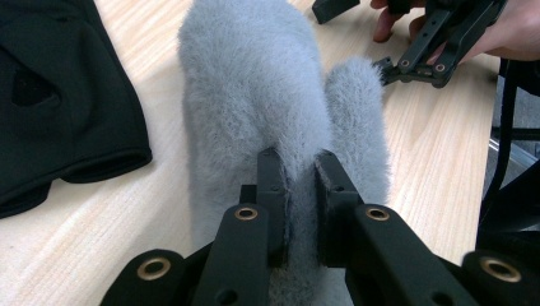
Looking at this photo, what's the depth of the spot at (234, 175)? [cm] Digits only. 12.1
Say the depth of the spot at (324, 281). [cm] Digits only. 9.0
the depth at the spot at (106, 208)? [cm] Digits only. 15.2
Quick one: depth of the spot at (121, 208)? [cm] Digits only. 15.4
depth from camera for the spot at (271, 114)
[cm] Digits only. 10.7
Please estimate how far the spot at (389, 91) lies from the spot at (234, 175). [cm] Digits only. 18.7
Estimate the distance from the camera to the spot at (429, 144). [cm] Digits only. 23.0
